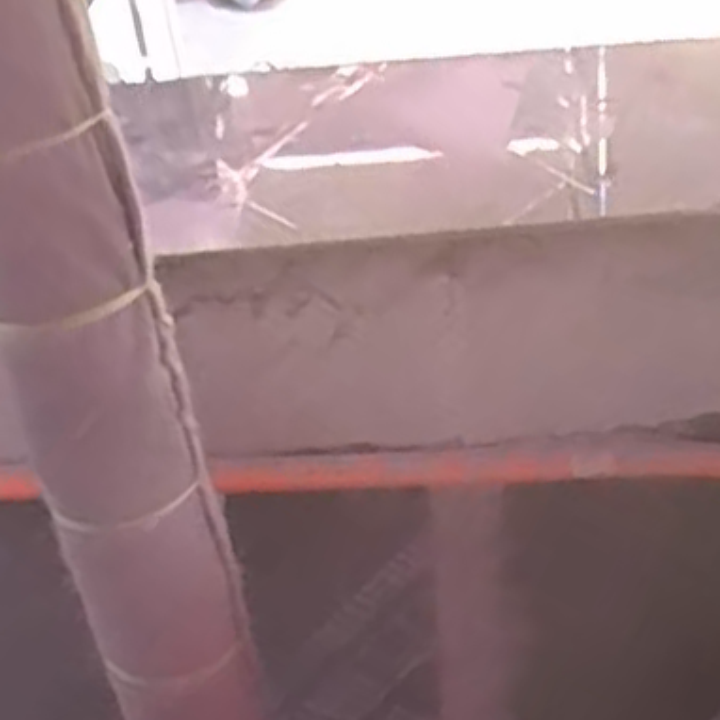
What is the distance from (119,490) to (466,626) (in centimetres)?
39.2

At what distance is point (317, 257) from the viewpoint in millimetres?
626

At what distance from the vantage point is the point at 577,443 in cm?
68.3

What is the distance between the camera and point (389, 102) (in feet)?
2.37

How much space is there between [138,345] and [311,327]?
0.748ft

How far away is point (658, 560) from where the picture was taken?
75.4 cm

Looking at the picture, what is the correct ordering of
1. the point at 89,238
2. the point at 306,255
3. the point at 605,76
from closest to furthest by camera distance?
the point at 89,238 → the point at 306,255 → the point at 605,76

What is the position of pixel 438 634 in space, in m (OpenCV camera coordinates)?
(0.053, 0.185, 0.780)

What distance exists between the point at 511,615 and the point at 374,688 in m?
0.11

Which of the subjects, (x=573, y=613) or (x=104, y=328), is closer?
(x=104, y=328)

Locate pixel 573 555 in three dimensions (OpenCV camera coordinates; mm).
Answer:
(141, 129, 757)

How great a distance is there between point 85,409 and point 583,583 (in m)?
0.43

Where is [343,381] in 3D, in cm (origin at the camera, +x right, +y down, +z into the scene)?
(-0.8, 1.3, 69.7)

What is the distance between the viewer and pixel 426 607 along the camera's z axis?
76.7 cm

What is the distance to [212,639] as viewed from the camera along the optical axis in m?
0.52

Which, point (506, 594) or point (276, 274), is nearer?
point (276, 274)

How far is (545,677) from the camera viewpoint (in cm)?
83.3

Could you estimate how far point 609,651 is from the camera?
814 millimetres

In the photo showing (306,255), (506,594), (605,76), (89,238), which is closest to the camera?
(89,238)

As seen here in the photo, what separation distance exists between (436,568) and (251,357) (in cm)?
19.3

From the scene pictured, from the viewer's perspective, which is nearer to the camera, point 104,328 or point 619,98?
point 104,328

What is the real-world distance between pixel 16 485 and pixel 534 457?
30.4cm

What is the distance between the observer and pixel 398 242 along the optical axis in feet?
1.99
